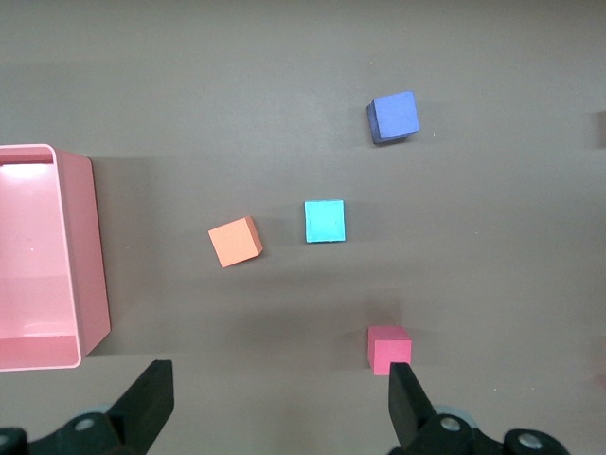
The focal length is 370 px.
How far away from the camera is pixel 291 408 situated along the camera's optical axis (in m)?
0.65

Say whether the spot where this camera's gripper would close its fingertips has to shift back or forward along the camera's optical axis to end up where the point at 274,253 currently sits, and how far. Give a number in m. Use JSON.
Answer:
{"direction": "forward", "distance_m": 0.451}

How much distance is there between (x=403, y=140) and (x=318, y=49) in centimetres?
19.7

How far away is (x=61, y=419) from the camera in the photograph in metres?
0.65

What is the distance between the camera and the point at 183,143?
1.940 ft

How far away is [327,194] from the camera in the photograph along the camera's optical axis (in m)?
0.60

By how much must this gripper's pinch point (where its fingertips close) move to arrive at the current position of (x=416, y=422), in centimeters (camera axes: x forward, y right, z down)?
(-5.0, 4.5, -0.3)

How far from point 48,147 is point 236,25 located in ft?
1.07

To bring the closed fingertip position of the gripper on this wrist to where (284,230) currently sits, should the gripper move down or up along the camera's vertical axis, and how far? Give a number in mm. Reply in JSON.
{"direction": "up", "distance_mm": 64}

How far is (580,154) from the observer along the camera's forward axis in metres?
0.60

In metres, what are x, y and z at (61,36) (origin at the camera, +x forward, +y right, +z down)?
(0.569, -0.383, -0.305)

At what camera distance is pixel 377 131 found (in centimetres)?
55.4

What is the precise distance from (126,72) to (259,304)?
0.43m

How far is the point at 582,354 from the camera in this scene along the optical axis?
643mm

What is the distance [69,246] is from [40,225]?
5.63 inches

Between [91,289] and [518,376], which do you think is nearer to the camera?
[91,289]

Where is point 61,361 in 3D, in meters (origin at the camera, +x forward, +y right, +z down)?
(0.539, -0.363, 0.193)

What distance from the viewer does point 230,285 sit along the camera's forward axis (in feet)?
2.04

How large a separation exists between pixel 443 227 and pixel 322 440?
1.431 ft

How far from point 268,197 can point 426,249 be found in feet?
0.91

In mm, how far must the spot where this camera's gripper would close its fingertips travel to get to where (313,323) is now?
478

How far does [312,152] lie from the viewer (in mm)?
595

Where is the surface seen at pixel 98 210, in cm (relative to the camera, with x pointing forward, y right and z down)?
(60.4, -34.4, -3.4)

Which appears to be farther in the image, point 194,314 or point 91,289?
point 194,314
